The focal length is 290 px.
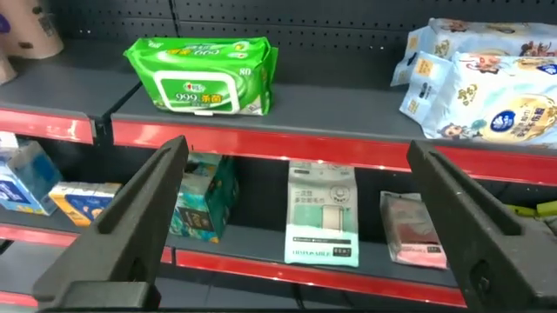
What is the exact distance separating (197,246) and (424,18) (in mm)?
691

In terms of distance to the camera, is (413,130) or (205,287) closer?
(413,130)

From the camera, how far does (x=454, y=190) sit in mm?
97

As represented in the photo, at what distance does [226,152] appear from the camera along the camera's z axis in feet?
1.40

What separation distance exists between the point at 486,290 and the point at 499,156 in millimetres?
377

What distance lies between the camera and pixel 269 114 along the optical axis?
17.29 inches

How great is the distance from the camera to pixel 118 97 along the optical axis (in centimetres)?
46.5

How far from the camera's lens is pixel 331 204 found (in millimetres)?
685

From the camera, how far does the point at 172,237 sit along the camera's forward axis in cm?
70.2

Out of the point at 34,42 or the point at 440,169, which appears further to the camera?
the point at 34,42

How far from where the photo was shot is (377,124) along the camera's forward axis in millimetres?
421

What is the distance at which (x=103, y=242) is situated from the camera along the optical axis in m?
0.08

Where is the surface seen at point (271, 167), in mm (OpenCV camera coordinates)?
(-21, 18, 800)

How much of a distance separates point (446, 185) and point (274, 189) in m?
0.71

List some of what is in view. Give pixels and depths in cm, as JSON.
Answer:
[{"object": "green pack", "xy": [204, 74], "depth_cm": 37.7}]

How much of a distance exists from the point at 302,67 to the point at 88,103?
1.235ft

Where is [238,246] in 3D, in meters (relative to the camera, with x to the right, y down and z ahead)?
(-0.098, 0.206, 0.692)

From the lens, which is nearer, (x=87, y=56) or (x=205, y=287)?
(x=87, y=56)
